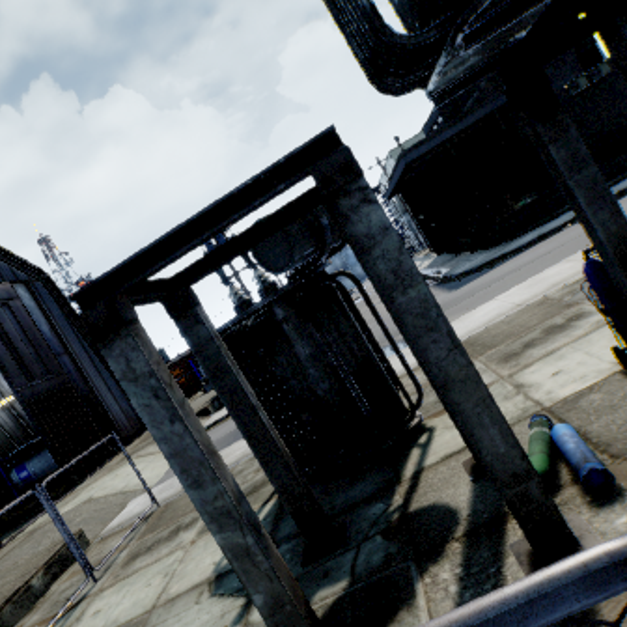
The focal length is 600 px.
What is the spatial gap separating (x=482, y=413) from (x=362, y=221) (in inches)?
65.9

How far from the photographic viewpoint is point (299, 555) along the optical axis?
7170mm

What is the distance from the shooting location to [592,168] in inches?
252

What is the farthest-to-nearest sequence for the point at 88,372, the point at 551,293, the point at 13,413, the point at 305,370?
the point at 13,413 → the point at 88,372 → the point at 551,293 → the point at 305,370

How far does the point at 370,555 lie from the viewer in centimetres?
622

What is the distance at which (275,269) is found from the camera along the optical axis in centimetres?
825

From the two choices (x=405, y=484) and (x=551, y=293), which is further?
(x=551, y=293)

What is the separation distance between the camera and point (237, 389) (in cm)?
680

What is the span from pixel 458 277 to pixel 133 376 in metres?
24.1

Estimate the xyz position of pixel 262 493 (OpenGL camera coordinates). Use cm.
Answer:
(-95, -328, -1062)

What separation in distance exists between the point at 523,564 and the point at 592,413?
2.59 meters

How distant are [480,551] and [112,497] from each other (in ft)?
53.6

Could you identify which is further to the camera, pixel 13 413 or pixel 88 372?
pixel 13 413

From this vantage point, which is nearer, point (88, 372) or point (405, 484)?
point (405, 484)

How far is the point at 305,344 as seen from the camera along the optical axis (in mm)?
8897

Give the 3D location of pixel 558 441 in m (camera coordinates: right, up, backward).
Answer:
(2.38, -1.27, -6.02)

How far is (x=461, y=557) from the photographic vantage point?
5.31 meters

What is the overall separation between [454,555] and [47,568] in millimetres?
10929

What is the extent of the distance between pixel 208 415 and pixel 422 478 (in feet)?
71.7

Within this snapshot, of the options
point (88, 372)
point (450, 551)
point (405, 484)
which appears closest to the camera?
point (450, 551)

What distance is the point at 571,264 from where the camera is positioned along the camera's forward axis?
1518 cm

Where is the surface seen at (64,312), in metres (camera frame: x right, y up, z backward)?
(-14.48, 0.00, -33.53)

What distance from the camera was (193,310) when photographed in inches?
266
